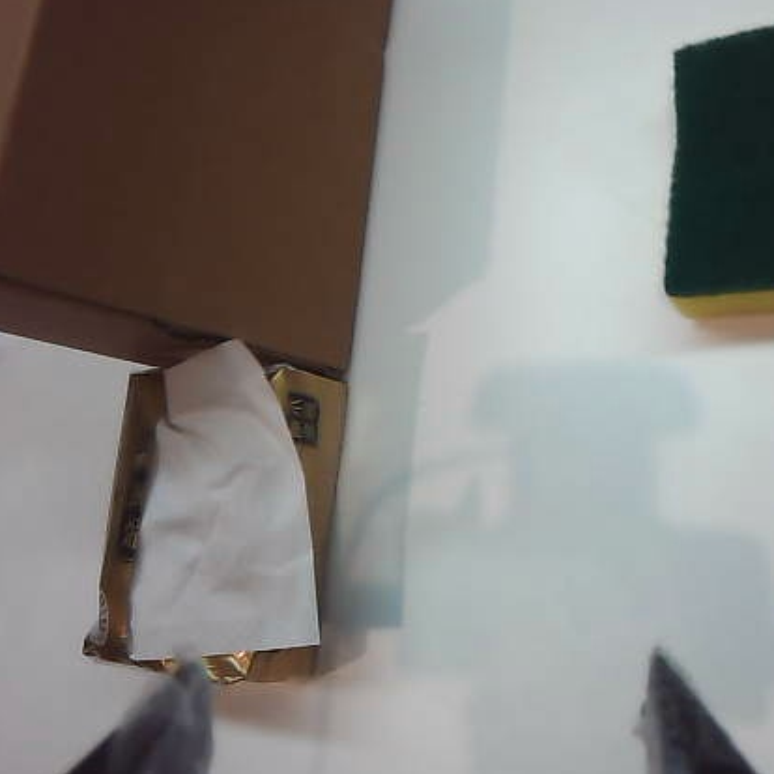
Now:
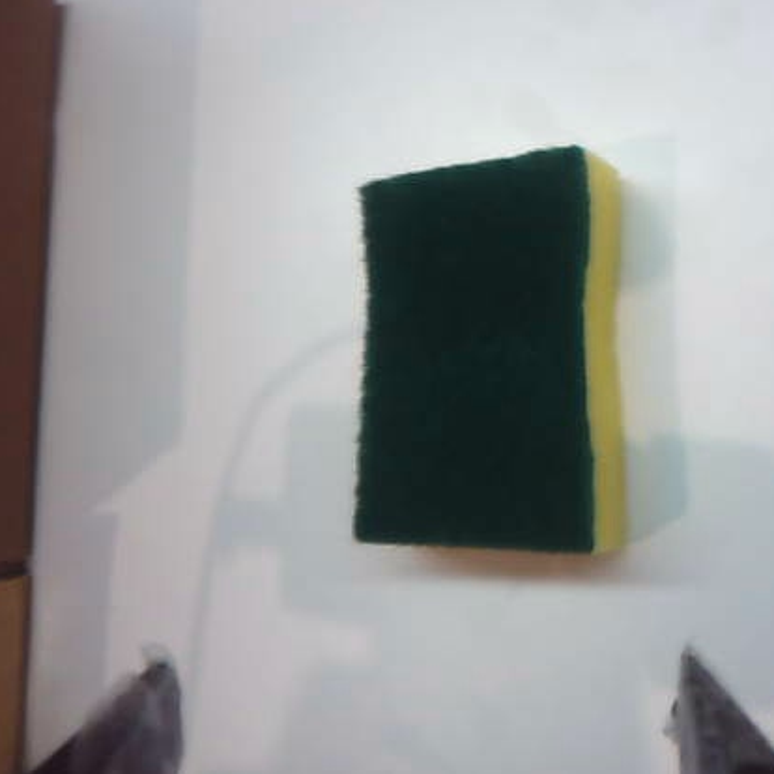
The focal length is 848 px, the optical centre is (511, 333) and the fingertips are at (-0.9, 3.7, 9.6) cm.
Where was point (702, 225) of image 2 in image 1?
out of view
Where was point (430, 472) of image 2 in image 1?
[728, 242]
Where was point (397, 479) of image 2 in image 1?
[698, 253]
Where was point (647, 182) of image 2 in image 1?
out of view
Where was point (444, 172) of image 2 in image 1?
[745, 35]
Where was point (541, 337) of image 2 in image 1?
out of view
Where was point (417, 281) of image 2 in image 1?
[720, 113]
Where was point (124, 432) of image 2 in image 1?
[436, 271]
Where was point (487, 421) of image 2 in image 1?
out of view
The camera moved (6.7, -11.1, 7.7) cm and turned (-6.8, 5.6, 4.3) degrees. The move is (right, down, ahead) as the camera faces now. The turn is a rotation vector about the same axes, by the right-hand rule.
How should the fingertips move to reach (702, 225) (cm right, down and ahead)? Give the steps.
Match in image 1: out of view, so can't triangulate
Depth ~ 23.5 cm
Right of the camera = (x - centre x) * depth / focal length = (702 - 511) * 23.5 / 848 = 5.3 cm
Down from the camera = (y - centre y) * depth / focal length = (225 - 333) * 23.5 / 848 = -3.0 cm
Offset = (right, down, depth) - fingertips = (5.3, -3.0, 23.5) - (-0.9, 3.7, 9.6) = (6.2, -6.7, 13.9) cm
Is that point where the fingertips would close? no
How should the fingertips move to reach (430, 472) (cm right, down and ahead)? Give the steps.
Match in image 1: (728, 242)
Lens distortion: small
Corrected for the turn = (728, 242) rotated by (6.8, -5.6, -4.3) degrees = (634, 128)
Parallax in y = 128 - 472 = -344 px
Pixels from centre = 128 - 333 = -205 px
Depth = (focal length * move down - pixels from centre * move ahead) / parallax = (848 * (-11.1) - (-205) * 7.7) / (-344) = (-9412.8 - (-1578.5)) / (-344) = -7834.3 / (-344) = 22.8 cm
Right of the camera = (x - centre x) * depth / focal length = (430 - 511) * 22.8 / 848 = -2.2 cm
Down from the camera = (y - centre y) * depth / focal length = (472 - 333) * 22.8 / 848 = 3.7 cm
Offset = (right, down, depth) - fingertips = (-2.2, 3.7, 22.8) - (-0.9, 3.7, 9.6) = (-1.3, 0.0, 13.2) cm
Is that point where the fingertips would close? no
